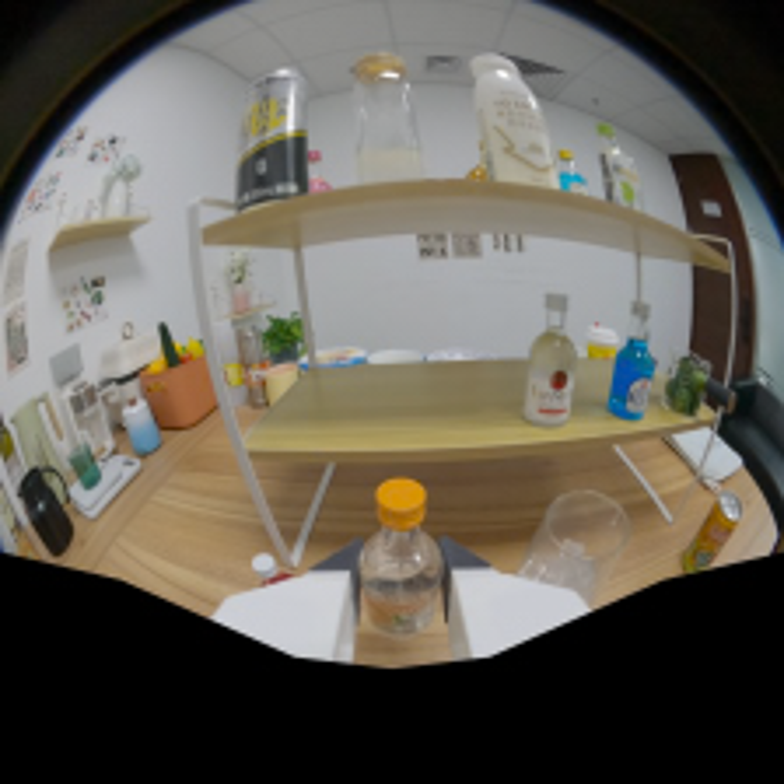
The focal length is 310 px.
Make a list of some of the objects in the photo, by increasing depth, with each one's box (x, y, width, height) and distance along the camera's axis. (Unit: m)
1. clear plastic cup: [518, 490, 112, 116]; 0.179 m
2. blue liquor bottle: [609, 301, 45, 119]; 0.189 m
3. white bottle: [522, 294, 56, 133]; 0.190 m
4. two-tier wooden shelf: [189, 178, 543, 386]; 0.262 m
5. orange storage box: [140, 357, 77, 73]; 0.561 m

